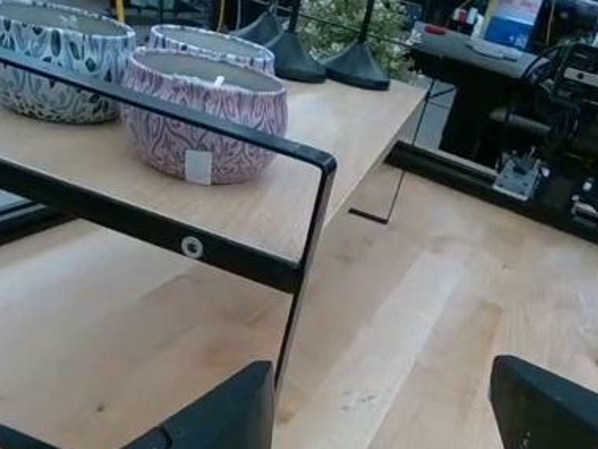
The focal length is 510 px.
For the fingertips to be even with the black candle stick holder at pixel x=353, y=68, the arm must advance 36.4 cm.
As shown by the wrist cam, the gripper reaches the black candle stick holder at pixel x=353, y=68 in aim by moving up.
